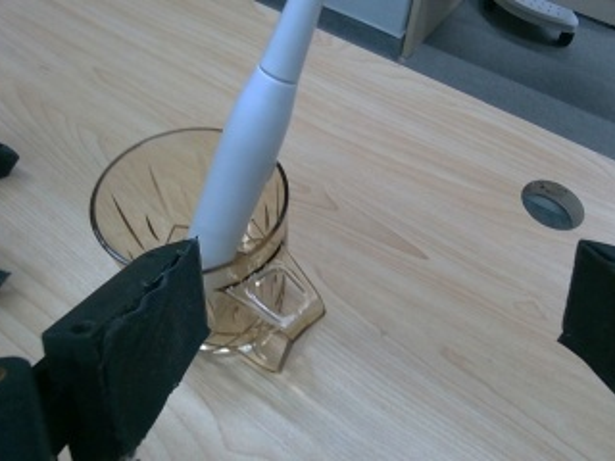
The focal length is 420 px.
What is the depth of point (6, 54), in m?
0.35
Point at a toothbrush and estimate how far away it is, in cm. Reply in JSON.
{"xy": [254, 129], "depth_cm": 15.9}
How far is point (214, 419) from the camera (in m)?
0.21
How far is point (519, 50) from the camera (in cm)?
153.0
